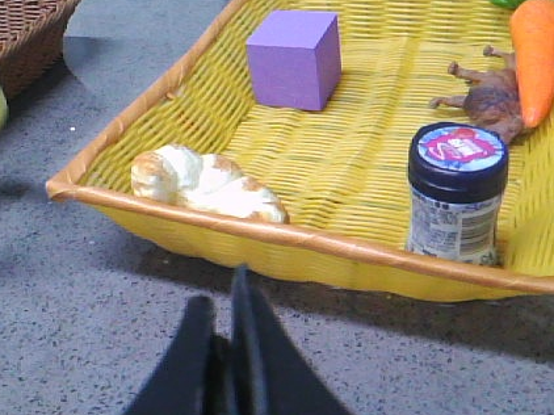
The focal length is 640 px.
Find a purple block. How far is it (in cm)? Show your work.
Location: (294, 46)
Endpoints: (294, 11), (294, 107)
Apparent span = 107 − 11 = 96 px
Real span ≈ 8.2 cm
Depth = focal length × real span / apparent span = 640 × 8.2 / 96 = 54.7 cm
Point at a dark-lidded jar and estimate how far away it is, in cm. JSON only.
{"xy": [458, 164], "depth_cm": 31.8}
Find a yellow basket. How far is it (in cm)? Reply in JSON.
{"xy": [411, 20], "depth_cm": 61.1}
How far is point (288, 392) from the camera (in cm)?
8.0
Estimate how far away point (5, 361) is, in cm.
35.6
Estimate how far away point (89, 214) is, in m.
0.462
